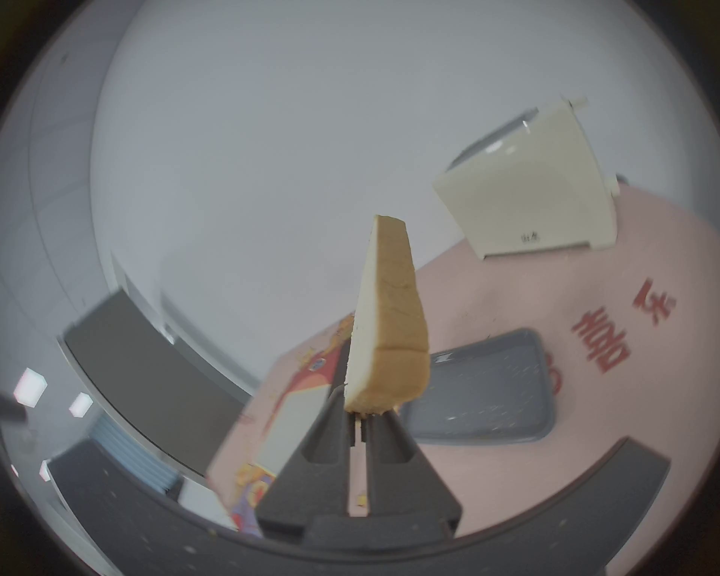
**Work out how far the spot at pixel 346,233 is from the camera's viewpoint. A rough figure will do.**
47 centimeters

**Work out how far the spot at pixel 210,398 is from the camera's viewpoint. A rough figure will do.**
79 centimeters

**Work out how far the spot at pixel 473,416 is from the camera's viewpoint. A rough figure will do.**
14 centimeters

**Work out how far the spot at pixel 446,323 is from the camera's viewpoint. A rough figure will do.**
27 centimeters

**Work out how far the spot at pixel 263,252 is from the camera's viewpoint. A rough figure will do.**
55 centimeters

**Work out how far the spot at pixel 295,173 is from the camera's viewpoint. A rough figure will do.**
41 centimeters

